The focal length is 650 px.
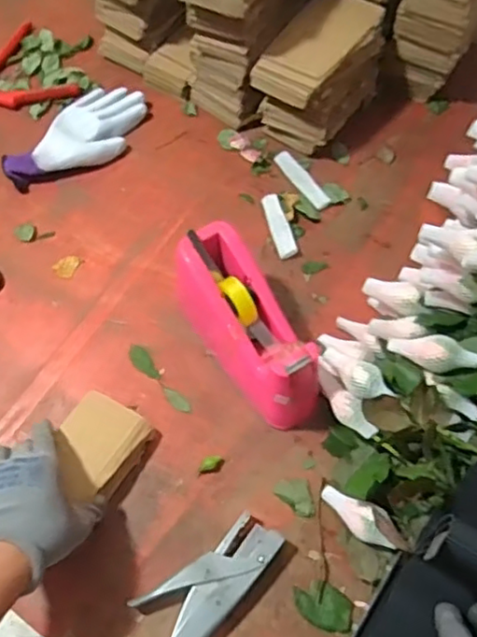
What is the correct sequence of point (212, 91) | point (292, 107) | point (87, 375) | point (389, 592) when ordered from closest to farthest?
point (389, 592)
point (87, 375)
point (292, 107)
point (212, 91)

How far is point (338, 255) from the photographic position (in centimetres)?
78.9

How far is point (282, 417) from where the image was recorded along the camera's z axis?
0.65 meters

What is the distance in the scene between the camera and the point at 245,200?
82.2cm

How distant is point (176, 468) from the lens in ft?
2.14

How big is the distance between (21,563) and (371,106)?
0.72 meters

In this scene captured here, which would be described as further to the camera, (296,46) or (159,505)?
(296,46)

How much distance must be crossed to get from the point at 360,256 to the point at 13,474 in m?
0.47

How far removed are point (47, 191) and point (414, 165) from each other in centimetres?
46.4

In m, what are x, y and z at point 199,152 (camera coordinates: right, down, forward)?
(-0.052, -0.212, 0.855)

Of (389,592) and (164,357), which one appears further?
(164,357)

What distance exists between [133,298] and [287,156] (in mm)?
274

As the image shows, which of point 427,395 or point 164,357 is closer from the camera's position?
point 427,395

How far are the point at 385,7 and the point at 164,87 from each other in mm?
289

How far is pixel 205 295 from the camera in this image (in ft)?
2.20

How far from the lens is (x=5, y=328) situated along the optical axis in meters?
0.73

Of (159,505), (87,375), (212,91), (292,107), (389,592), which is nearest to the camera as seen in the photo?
(389,592)

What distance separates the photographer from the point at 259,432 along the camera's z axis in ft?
2.22

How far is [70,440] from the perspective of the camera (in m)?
0.63

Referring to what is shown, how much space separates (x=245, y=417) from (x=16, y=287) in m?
0.32

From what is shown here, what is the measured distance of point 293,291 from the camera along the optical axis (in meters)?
0.76

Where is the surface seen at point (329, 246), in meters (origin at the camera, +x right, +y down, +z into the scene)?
(0.107, -0.085, 0.796)

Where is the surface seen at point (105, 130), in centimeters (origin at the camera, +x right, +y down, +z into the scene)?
(-17.3, -24.3, 85.1)
